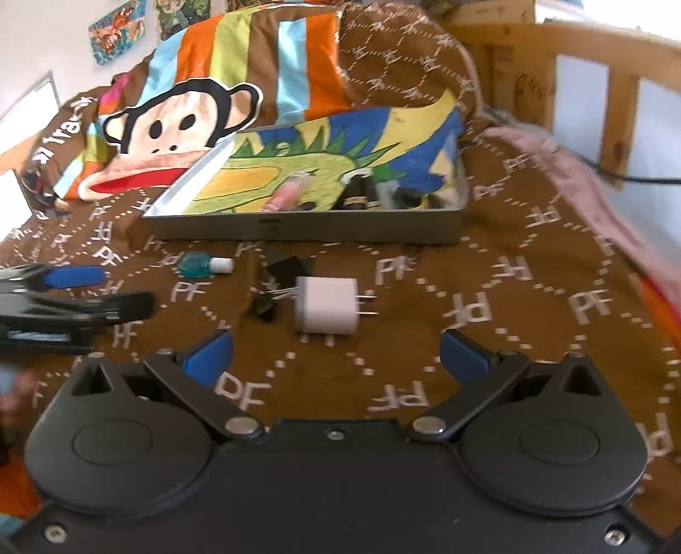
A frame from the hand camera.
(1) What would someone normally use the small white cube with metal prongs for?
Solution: Charging devices from a wall outlet.
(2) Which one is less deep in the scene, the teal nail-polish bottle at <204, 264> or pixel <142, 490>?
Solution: Pixel <142, 490>, it seems.
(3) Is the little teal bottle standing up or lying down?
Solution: Lying on its side.
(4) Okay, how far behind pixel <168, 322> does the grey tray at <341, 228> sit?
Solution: Approximately 6.1 cm.
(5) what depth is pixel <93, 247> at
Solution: Roughly 35.3 cm from the viewpoint.
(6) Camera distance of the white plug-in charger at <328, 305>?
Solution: It's roughly 21.7 cm from the lens.
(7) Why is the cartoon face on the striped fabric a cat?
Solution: It isn't a cat; the cartoon face is a monkey's.
